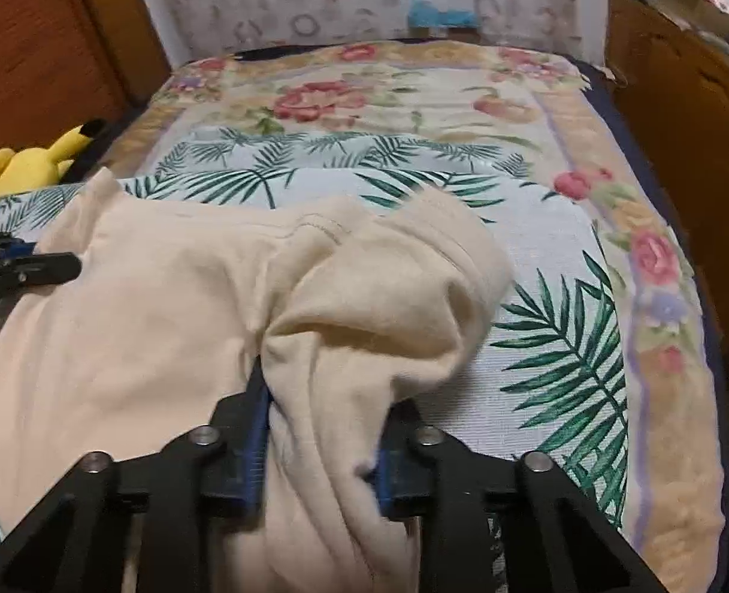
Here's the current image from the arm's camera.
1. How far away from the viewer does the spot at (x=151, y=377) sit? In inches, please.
Roughly 4 in.
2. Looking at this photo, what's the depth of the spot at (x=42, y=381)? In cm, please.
Roughly 11 cm.
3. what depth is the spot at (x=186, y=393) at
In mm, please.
Roughly 113 mm.
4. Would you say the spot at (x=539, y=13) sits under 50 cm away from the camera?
No.
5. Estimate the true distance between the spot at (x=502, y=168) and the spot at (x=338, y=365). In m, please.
Roughly 0.60 m.
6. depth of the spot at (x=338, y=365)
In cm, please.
Roughly 10 cm.
